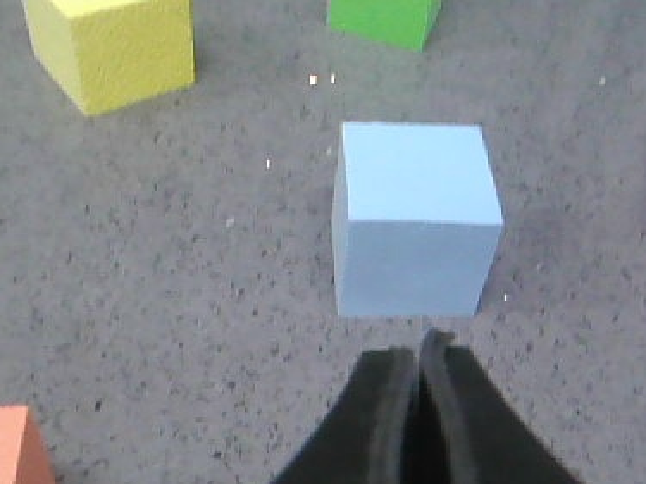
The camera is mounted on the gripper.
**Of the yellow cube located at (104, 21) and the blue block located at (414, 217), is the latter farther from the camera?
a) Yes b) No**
b

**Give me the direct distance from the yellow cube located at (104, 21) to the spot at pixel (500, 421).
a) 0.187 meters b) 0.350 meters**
b

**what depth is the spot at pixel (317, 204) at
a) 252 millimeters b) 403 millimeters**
b

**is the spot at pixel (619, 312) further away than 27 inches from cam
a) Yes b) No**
b

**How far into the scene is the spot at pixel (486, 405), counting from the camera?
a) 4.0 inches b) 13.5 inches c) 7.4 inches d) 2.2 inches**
a

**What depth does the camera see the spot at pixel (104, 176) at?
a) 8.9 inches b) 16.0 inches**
b

